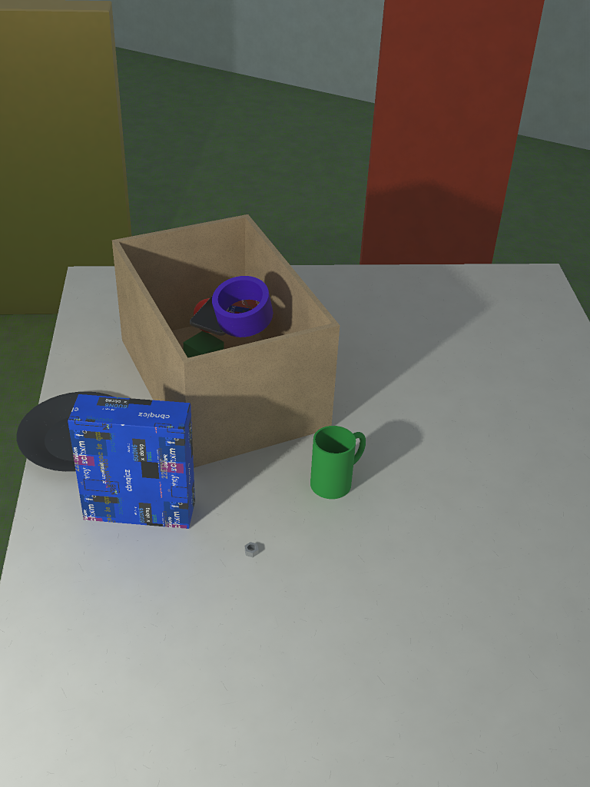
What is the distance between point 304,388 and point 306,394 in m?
0.015

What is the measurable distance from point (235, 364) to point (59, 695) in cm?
53.5

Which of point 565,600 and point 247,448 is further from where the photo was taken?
point 247,448

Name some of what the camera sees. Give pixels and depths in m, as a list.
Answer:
- box (134,460): 1.344 m

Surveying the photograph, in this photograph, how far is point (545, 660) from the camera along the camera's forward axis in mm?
1271

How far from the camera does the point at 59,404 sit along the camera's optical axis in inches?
63.62

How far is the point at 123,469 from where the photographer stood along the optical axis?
53.44 inches

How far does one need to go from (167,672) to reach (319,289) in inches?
37.40

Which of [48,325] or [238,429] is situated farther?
[48,325]

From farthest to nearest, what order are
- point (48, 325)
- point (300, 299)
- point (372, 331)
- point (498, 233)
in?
point (498, 233) > point (48, 325) > point (372, 331) > point (300, 299)

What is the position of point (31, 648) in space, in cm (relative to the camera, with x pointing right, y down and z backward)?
(-35.4, 34.3, -125.6)

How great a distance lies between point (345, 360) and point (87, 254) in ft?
5.707

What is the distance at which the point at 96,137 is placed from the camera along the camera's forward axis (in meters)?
2.974

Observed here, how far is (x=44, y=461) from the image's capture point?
1.508m

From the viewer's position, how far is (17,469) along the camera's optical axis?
9.133ft

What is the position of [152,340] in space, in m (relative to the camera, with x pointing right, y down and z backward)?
(-0.236, -0.088, -1.545)

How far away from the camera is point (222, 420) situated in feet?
4.897

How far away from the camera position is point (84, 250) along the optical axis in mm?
3234
